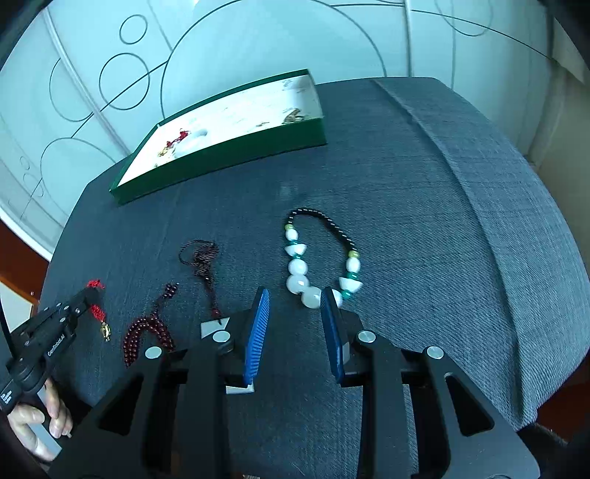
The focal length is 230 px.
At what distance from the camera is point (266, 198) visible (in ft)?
0.684

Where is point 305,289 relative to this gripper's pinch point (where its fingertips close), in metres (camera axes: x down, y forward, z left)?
(-0.003, 0.015, -0.006)

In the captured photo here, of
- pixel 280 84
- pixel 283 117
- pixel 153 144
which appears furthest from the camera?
pixel 153 144

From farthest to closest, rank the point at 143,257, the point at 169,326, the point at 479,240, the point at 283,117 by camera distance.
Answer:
the point at 283,117 → the point at 143,257 → the point at 169,326 → the point at 479,240

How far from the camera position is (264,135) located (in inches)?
8.62

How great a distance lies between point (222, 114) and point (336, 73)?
0.240 m

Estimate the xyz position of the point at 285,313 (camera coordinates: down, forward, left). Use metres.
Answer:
(0.050, 0.146, 0.006)

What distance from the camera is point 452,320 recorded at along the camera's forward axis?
115 millimetres

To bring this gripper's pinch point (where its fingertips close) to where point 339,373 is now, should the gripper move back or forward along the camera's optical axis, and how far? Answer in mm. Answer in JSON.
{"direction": "back", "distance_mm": 65}

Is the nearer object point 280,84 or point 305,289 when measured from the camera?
point 305,289

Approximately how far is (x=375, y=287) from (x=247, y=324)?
92 mm

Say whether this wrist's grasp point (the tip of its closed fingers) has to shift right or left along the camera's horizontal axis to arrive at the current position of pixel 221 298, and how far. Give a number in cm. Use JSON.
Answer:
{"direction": "left", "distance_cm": 5.7}

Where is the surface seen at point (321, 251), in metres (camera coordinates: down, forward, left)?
(0.010, 0.165, -0.019)

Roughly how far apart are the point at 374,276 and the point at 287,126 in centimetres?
16.6

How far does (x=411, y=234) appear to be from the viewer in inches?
6.11

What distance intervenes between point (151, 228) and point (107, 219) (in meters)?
0.160

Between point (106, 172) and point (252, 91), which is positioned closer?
point (252, 91)

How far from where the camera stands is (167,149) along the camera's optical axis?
12.42 inches

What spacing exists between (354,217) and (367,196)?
0.082 feet

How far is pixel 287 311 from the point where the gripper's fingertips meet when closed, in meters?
0.022

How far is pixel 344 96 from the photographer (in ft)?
0.982

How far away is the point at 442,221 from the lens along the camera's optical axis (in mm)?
153

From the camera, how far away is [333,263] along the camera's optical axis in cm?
15.8

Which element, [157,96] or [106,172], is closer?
[157,96]

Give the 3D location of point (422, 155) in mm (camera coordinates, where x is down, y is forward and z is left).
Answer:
(-85, 196, -132)

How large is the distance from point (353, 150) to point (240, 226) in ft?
0.451

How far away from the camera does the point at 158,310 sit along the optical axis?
0.551 feet
